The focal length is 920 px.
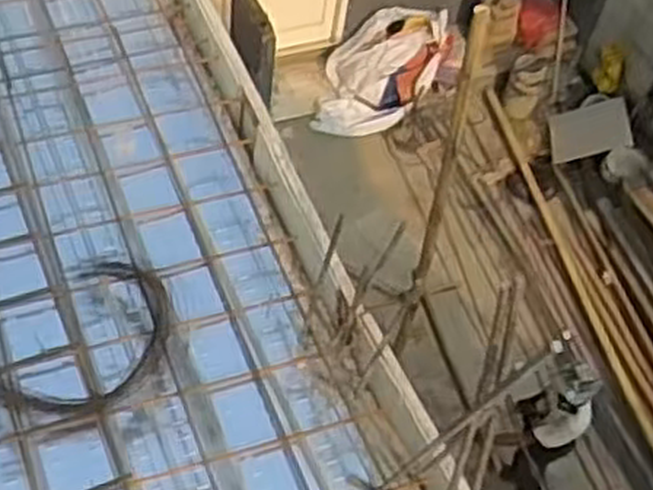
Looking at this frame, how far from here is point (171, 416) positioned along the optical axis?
1.795m

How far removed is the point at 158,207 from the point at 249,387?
1.721 feet

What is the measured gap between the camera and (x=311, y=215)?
2.064 metres

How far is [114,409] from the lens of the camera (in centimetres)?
175.6

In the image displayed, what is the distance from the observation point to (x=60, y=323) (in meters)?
1.848

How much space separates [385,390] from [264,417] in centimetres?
26.8

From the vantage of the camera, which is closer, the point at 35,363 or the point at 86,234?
the point at 35,363

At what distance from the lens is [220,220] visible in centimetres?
220.7

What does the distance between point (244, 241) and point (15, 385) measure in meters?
0.648

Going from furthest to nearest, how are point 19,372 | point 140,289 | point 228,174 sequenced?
1. point 228,174
2. point 140,289
3. point 19,372

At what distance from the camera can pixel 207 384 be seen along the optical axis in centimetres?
179.7

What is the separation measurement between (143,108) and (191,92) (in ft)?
0.615

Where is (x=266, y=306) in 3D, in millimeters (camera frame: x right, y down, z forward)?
(-136, 136, 2006)

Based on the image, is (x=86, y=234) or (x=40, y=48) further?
(x=40, y=48)

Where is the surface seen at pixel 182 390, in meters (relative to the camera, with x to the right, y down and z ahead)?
(-0.285, 0.287, 1.789)

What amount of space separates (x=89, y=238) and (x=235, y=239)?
340mm

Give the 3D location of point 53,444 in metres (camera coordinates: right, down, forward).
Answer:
(-0.511, 0.372, 1.660)

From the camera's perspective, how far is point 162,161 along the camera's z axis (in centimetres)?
220.2

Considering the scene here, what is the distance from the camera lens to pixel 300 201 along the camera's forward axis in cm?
210.4

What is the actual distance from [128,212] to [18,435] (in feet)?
1.960

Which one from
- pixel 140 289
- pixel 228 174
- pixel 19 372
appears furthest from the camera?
pixel 228 174

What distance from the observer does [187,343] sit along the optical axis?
184.6 centimetres

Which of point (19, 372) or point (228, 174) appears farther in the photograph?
point (228, 174)
